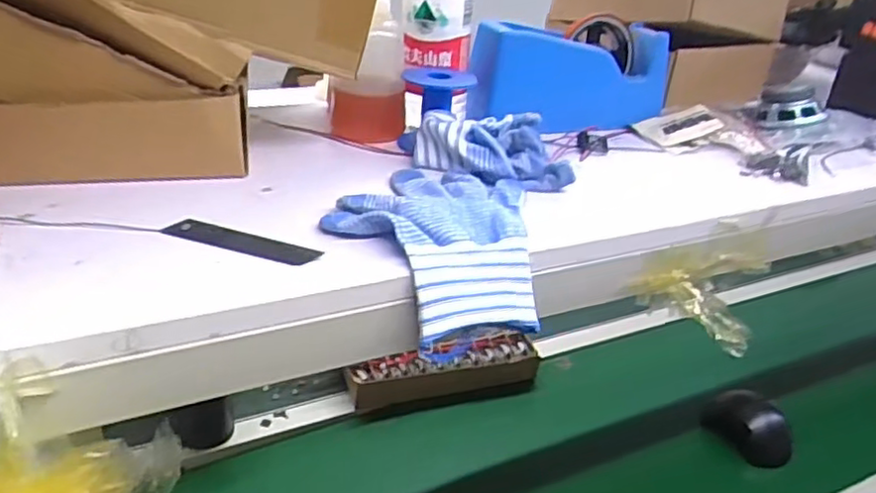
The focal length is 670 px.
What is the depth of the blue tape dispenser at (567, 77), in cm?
65.5
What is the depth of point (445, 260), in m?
0.423
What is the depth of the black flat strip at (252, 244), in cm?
40.9
